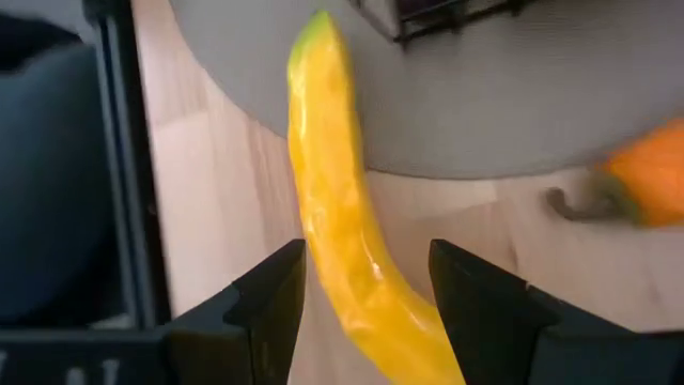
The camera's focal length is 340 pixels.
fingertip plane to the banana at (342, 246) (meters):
0.028
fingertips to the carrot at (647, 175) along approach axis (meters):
0.015
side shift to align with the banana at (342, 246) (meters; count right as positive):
-0.010
